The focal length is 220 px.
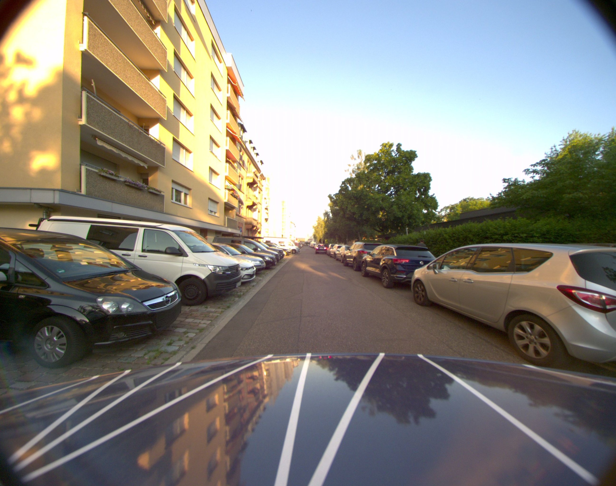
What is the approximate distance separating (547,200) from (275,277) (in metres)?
12.7

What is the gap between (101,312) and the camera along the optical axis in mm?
2726

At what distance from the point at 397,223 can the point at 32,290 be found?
23803mm

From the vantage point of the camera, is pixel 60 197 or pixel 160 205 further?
pixel 160 205

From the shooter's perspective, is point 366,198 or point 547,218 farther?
point 366,198

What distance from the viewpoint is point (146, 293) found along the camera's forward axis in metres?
3.50

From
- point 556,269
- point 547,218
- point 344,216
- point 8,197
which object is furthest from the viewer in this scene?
point 344,216

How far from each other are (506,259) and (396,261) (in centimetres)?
370

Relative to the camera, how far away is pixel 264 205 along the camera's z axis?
141ft

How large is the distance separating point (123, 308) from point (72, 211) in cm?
831

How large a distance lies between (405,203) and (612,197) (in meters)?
11.4

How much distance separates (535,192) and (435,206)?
45.4 ft

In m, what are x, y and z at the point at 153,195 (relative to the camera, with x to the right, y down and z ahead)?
(-8.33, -2.65, 11.58)

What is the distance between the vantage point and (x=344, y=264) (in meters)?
15.1

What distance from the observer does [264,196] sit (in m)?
43.0

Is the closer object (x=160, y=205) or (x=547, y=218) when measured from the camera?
(x=547, y=218)

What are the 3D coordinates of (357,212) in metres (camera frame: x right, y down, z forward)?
(5.26, -3.61, 23.64)

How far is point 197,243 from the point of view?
254 inches

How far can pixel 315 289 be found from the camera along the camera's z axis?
769cm

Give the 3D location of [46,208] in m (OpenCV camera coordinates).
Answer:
(-8.37, -1.18, 6.89)

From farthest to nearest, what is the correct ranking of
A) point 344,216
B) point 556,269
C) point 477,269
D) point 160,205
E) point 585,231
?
point 344,216 → point 160,205 → point 585,231 → point 477,269 → point 556,269

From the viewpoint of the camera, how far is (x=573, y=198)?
26.8ft

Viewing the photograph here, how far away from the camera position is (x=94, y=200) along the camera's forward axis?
27.5ft
